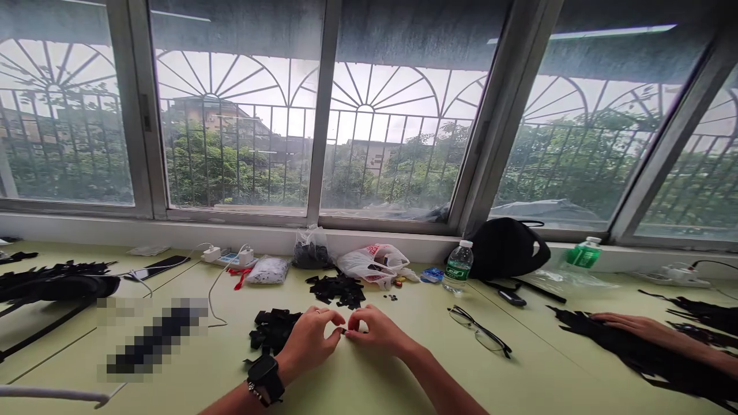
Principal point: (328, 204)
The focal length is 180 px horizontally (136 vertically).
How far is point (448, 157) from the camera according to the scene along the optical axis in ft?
7.353

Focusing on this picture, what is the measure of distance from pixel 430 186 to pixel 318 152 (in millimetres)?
1571

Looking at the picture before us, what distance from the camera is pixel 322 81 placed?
64.6cm

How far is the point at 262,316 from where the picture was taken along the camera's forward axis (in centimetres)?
44.4

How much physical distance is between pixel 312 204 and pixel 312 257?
29.2cm

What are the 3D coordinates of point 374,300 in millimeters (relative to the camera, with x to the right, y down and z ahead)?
(138, 381, 537)

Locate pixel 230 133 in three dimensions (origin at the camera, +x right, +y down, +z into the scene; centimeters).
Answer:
(-329.2, -315.8, 610.3)

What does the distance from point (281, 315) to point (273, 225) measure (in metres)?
0.463

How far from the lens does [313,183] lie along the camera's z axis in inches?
30.01

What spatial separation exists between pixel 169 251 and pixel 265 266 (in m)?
0.468

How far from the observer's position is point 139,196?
0.813 meters

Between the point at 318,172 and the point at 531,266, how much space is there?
0.950 m

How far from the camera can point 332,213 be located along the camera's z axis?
116.1cm

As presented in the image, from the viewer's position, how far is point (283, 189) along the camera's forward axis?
6.698 metres

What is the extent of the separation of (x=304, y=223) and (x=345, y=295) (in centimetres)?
40.2

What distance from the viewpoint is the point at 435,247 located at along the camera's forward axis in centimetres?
80.9

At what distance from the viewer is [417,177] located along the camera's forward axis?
210.6 cm

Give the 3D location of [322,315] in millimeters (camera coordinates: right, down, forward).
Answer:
(-11, 297, 363)
